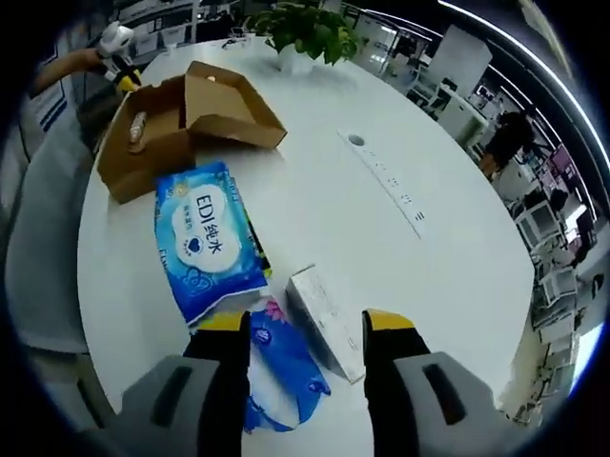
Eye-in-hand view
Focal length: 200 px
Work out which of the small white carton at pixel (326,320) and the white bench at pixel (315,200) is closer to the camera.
the small white carton
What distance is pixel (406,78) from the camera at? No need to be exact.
306 cm
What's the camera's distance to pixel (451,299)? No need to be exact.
26 cm
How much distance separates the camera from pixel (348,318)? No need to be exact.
22 cm
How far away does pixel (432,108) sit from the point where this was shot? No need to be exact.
224 cm
